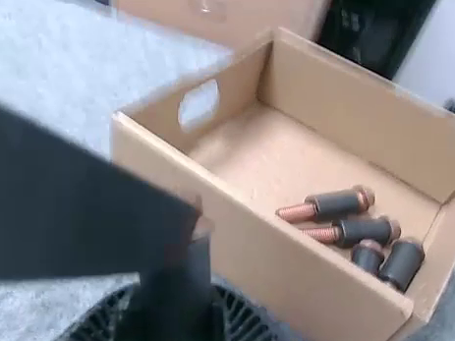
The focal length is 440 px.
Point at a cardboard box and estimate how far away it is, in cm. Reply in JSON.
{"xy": [302, 124], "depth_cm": 39.0}
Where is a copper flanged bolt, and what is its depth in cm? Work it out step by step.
Pixel: (332, 205)
Edges: (323, 194), (329, 220)
Size in the image = √((329 − 323)² + (220 − 194)²) = 27 px
Real size ≈ 1.9 cm
Depth = focal length × real size / size in the image = 440 × 1.9 / 27 = 31.0 cm
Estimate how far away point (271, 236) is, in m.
0.23
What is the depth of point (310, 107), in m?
0.38
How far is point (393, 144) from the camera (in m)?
0.35
